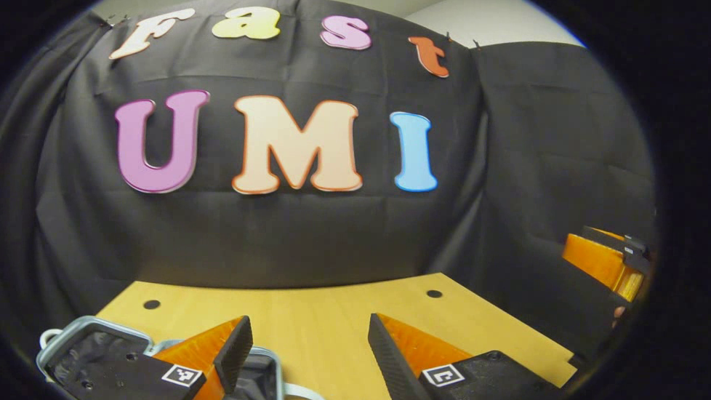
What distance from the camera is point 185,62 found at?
1.389ft

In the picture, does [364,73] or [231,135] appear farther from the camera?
[364,73]

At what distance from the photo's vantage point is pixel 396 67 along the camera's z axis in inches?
26.60

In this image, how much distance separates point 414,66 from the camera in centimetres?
70.2

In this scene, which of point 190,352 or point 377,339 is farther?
point 377,339

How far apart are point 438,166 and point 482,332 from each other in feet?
1.936

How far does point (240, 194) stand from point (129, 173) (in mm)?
345

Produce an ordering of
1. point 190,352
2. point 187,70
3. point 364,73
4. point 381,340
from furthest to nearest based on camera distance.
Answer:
point 364,73 → point 187,70 → point 381,340 → point 190,352

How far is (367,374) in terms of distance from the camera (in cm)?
31.3

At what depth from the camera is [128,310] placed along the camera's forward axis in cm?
31.1

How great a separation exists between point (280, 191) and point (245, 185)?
0.308 feet

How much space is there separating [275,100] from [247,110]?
0.256 feet

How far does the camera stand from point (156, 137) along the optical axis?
42.4 cm

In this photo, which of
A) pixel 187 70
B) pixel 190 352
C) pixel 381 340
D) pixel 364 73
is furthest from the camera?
pixel 364 73

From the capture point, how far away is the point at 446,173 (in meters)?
0.780

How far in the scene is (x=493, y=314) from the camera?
50.1cm

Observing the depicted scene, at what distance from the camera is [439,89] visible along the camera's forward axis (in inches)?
29.53

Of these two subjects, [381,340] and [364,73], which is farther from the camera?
[364,73]

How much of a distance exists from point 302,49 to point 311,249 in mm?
690

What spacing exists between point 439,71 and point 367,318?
0.990 meters

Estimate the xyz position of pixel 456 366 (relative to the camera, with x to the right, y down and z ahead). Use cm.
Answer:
(4.6, 7.3, 6.5)

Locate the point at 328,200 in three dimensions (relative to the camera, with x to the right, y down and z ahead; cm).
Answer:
(-7.1, 0.1, 62.4)

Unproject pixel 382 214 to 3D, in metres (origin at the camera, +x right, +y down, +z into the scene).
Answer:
(0.080, 0.047, 0.693)
